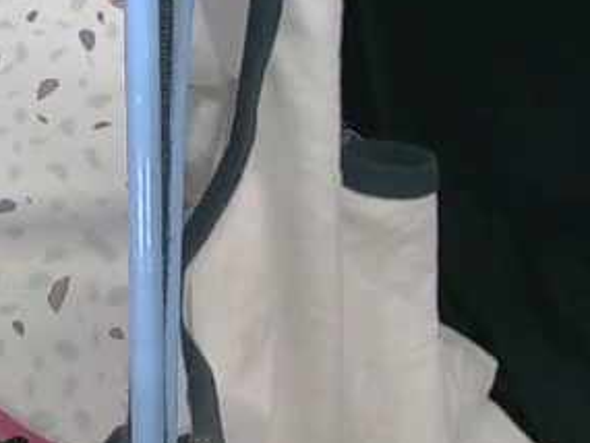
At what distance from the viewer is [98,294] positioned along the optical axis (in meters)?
0.553

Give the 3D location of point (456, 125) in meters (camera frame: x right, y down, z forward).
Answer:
(0.091, -0.054, 0.484)

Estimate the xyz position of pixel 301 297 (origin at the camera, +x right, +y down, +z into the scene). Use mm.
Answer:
(2, 29, 303)

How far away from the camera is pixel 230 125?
252 millimetres

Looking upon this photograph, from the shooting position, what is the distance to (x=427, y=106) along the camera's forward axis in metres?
0.483

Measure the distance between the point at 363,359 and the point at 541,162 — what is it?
14.8cm

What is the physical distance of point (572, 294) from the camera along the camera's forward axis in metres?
0.512

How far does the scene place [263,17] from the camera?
9.52 inches

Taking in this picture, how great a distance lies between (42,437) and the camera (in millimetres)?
492

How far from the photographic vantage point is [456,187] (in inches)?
20.45

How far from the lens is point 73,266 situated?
0.560 metres

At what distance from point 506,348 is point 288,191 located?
0.279 m

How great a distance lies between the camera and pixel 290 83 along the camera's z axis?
0.273m

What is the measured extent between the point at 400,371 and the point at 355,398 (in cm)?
2.9

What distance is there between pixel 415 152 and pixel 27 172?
1.005 ft

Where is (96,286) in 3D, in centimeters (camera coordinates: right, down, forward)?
(-14.0, 4.6, 55.6)
